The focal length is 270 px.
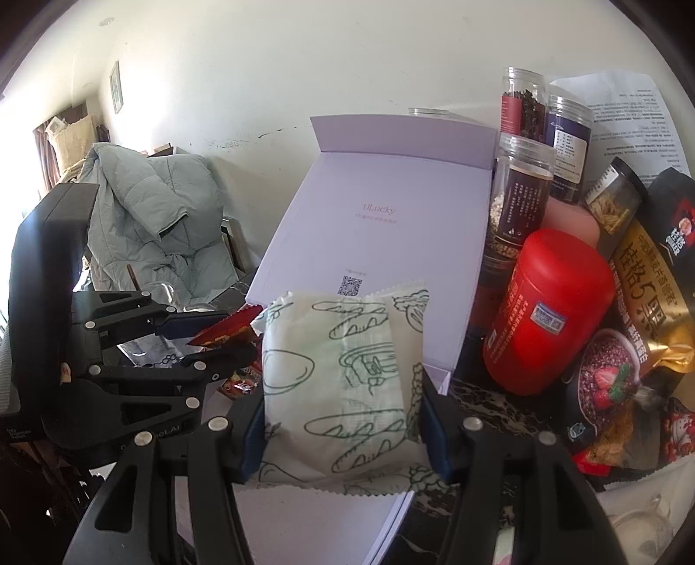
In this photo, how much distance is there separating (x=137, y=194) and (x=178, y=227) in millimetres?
171

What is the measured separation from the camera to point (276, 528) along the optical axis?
0.145 meters

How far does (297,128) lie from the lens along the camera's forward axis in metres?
0.501

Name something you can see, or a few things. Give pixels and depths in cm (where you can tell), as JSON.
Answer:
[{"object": "white packet", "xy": [342, 379], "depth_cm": 8.5}, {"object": "pale green padded jacket", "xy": [150, 217], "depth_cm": 57.6}, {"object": "tan cushion", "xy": [76, 143]}, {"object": "plain off-white wall", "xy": [303, 64]}]

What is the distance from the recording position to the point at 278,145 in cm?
55.8

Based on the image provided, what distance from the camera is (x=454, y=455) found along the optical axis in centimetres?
6.2

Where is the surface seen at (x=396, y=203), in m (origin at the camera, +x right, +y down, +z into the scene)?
(0.052, -0.084, 0.273)

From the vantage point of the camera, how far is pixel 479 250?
0.752 feet

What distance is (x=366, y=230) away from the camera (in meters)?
0.270

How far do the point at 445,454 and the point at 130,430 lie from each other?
0.120 m

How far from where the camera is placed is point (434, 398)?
86 mm

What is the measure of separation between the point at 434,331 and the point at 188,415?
0.191m

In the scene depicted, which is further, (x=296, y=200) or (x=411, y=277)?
(x=296, y=200)

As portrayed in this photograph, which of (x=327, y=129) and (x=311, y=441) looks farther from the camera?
(x=327, y=129)

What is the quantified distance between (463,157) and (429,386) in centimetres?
27.0

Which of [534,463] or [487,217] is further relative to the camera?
[487,217]

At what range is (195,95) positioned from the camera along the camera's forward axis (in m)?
0.609

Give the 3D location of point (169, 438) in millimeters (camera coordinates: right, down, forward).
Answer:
(-59, 50, 63)
